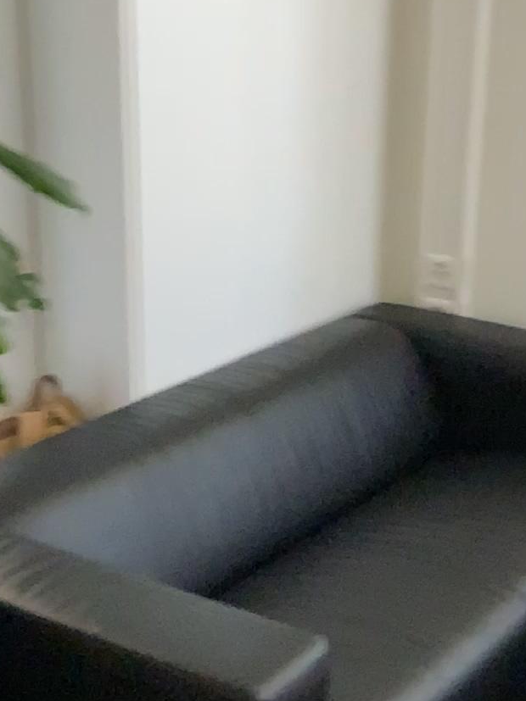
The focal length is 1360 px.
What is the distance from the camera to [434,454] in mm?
3276

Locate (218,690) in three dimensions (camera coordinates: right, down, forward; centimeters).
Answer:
(-6, 45, 178)

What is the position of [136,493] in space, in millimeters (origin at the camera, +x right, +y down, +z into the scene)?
(-232, 262, 2494)

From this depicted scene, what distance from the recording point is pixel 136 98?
2.62 meters

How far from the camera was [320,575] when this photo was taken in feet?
8.40

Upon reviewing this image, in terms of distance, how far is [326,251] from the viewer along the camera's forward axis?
3481mm

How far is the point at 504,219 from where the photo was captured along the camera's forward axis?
3.41m

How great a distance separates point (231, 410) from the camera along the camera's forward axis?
2813 mm

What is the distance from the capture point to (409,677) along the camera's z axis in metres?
2.21

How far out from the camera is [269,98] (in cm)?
312

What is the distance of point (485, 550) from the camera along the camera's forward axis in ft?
8.74
